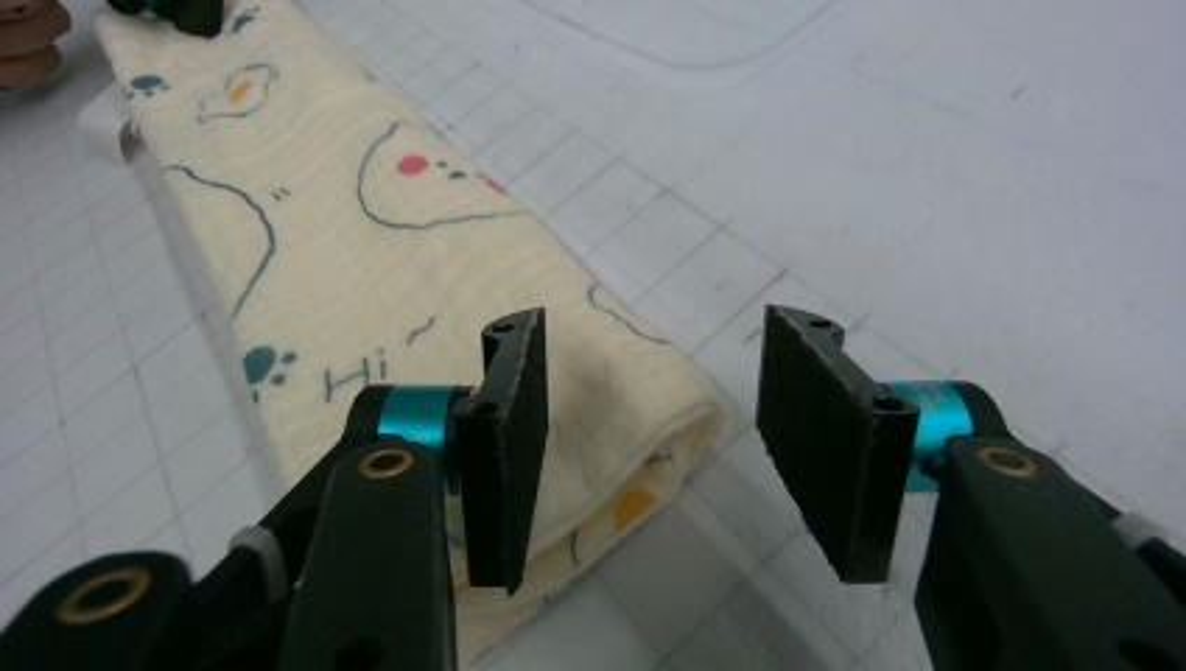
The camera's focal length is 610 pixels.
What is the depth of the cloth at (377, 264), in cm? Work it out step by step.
True size ≈ 7.2 cm
Endpoints: (247, 395), (474, 168)
Apparent size = √((474 − 247)² + (395 − 168)²) = 321 px
Depth = focal length × true size ÷ apparent size = 610 × 7.2 ÷ 321 = 13.7 cm
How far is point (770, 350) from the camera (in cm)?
9.3
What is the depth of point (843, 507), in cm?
7.1
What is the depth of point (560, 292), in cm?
11.1
